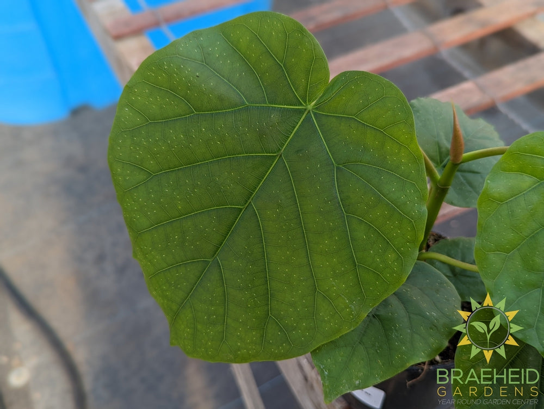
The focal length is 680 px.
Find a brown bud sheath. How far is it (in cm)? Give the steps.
Pixel: (456, 140)
Opposite edges: (452, 102), (457, 162)
Apparent size = √((457 - 452)² + (162 - 102)²) = 60 px
Real size ≈ 4.2 cm
Depth = focal length · real size / apparent size = 680 · 4.2 / 60 = 47.6 cm
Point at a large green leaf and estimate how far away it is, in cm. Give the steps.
Pixel: (264, 189)
Opposite edges: (215, 29), (315, 347)
Apparent size = √((315 - 215)² + (347 - 29)²) = 333 px
Real size ≈ 21.4 cm
Depth = focal length · real size / apparent size = 680 · 21.4 / 333 = 43.7 cm
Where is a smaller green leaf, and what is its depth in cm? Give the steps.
Pixel: (392, 334)
Opposite edges: (323, 385), (454, 289)
Apparent size = √((454 - 323)² + (385 - 289)²) = 162 px
Real size ≈ 11.3 cm
Depth = focal length · real size / apparent size = 680 · 11.3 / 162 = 47.4 cm
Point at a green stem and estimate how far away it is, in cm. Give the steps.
Pixel: (438, 198)
Opposite edges: (419, 249), (451, 162)
Apparent size = √((451 - 419)² + (249 - 162)²) = 93 px
Real size ≈ 7.0 cm
Depth = focal length · real size / apparent size = 680 · 7.0 / 93 = 51.2 cm
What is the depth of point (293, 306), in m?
0.44
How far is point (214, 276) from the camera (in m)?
0.43
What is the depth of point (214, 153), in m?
0.44
